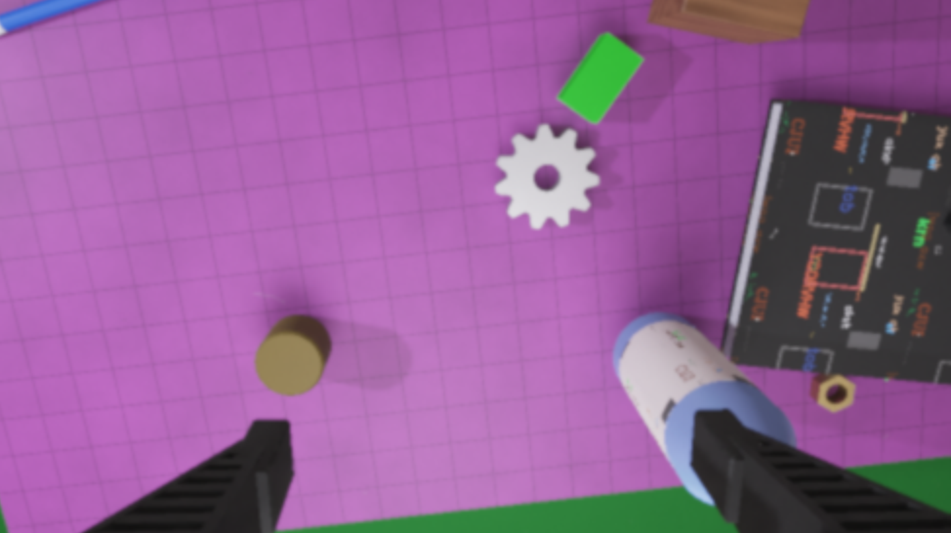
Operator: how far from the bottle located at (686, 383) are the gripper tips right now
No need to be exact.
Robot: 20 centimetres
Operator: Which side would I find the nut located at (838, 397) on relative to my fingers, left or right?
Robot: Right
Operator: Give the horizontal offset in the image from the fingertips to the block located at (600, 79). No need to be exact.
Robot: 7 centimetres right
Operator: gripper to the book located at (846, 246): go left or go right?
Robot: Right
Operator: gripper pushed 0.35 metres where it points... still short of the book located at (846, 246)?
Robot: No
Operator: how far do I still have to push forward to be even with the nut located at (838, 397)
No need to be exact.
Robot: 24 centimetres
